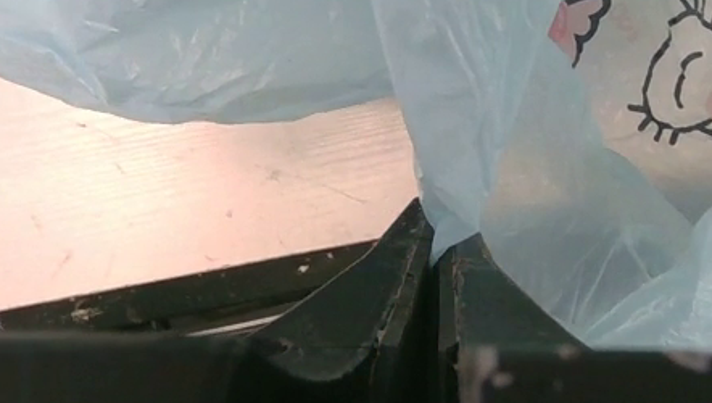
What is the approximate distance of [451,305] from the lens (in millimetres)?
91

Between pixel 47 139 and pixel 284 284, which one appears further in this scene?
pixel 284 284

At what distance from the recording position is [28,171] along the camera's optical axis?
0.29 metres

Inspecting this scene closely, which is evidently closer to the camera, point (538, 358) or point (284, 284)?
point (538, 358)

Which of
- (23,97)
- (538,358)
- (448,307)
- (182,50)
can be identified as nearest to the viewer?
(538,358)

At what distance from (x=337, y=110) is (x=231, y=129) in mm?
43

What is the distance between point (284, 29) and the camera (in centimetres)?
23.8

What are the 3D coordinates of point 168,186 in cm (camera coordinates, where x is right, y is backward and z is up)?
(-7.4, -29.6, 0.7)

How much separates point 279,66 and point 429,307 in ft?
0.49

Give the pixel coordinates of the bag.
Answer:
(495, 68)

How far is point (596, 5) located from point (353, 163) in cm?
11.8

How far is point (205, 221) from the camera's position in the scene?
304 mm

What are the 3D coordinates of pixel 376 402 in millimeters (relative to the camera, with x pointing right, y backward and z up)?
(2, -69, -19)

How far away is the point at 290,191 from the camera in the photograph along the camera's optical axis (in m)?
0.30

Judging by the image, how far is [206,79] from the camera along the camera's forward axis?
0.787ft

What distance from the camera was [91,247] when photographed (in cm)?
30.4

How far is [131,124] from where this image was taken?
28.5 cm

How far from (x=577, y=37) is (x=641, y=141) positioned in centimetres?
4.6
